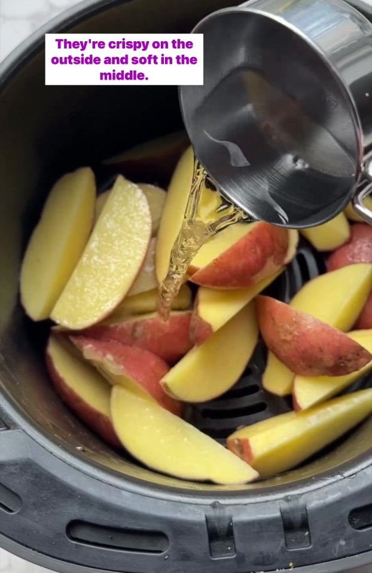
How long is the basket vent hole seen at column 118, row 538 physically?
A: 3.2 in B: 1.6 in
B
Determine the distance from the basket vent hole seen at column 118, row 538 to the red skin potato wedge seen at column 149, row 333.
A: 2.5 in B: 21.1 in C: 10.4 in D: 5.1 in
D
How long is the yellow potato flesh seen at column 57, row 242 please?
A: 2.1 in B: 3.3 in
B
